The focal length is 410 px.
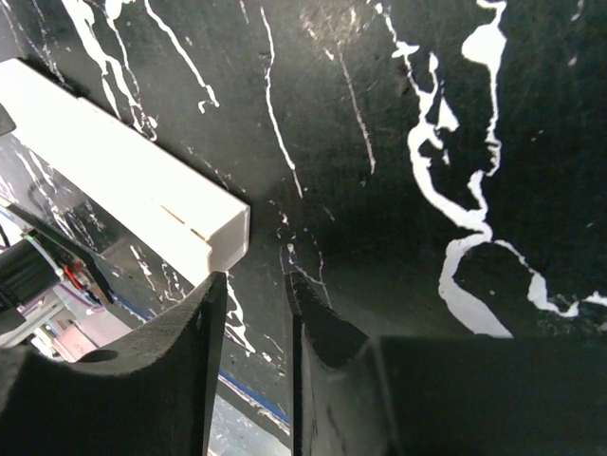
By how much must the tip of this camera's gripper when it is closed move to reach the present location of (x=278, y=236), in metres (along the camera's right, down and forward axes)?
(0.009, -0.016, 0.003)

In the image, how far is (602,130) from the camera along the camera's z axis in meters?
0.073

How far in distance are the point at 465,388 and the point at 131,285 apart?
34.3cm

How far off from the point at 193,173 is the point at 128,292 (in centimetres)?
24.8

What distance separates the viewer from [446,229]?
0.343ft

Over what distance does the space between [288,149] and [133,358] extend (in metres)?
0.074

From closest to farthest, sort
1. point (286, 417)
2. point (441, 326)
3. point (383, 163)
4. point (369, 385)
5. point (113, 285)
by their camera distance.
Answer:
point (369, 385) < point (383, 163) < point (441, 326) < point (286, 417) < point (113, 285)

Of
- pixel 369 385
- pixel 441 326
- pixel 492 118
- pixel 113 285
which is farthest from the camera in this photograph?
pixel 113 285

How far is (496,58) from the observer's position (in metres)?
0.075

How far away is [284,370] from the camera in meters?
0.231

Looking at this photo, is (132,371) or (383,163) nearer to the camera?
(132,371)

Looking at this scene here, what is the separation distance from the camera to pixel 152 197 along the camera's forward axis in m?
0.145

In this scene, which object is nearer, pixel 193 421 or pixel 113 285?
pixel 193 421

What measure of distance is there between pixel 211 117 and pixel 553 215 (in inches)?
3.94

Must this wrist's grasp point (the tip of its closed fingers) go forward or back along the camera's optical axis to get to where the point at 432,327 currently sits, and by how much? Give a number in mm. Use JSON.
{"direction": "back", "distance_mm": 18}

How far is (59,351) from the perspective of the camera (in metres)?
0.832

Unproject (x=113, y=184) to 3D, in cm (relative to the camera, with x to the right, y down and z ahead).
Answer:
(-7.4, -1.7, 15.5)

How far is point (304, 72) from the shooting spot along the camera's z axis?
0.101 m

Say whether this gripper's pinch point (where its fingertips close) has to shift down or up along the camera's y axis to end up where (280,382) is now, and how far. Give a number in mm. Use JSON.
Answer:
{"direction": "down", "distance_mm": 74}

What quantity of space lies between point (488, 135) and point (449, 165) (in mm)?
11

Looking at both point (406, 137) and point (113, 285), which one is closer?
point (406, 137)

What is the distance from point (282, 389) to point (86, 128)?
18.2 centimetres

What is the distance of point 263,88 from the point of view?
0.113 meters

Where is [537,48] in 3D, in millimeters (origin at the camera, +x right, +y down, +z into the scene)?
(39, -30, 71)

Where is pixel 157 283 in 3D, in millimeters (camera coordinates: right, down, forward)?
(-102, 39, 280)

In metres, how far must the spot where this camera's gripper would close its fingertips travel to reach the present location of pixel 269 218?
0.023

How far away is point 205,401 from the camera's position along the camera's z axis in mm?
107
